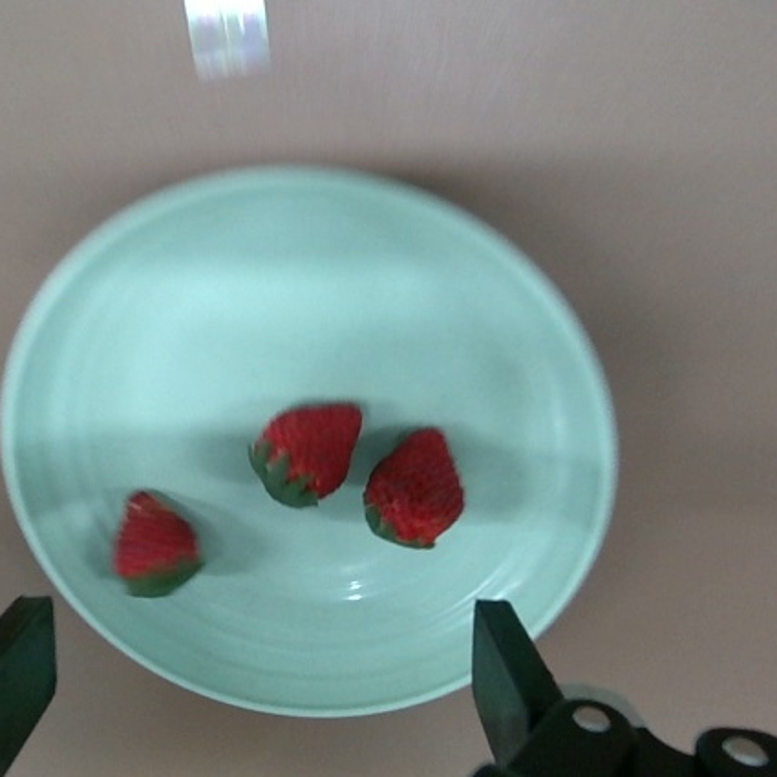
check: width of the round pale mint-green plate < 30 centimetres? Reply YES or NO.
YES
